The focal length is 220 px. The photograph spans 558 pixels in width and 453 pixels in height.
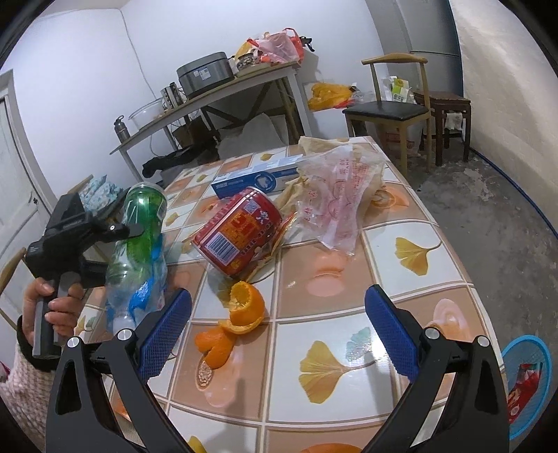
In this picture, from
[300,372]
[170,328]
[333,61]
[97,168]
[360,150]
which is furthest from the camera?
[333,61]

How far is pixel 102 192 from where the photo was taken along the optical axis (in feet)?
3.854

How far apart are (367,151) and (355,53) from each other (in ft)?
7.153

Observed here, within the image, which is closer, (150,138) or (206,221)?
(206,221)

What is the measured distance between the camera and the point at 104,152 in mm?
1311

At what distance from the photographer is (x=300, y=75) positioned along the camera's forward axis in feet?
5.743

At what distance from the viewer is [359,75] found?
63.77 inches

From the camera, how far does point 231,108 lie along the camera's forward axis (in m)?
1.720

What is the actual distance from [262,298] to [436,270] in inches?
6.68

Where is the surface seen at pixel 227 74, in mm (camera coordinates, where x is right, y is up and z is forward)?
(-243, 768, 836)

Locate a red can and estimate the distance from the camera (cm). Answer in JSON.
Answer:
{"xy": [241, 231], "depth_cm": 21.0}

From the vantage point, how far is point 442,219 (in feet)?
2.506

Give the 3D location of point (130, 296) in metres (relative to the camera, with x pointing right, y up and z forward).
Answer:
(-0.148, -0.067, 0.175)

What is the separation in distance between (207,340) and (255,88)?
1.924 meters

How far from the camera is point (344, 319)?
16.7 centimetres

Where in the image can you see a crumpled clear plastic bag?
(334, 194)

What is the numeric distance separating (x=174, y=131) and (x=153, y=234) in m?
1.872

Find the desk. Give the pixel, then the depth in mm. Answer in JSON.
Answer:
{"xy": [348, 278], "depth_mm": 196}

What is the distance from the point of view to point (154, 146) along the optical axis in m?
1.505

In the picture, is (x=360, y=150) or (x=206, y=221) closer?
(x=360, y=150)

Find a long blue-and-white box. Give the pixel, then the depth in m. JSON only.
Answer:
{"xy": [254, 179], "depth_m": 0.364}
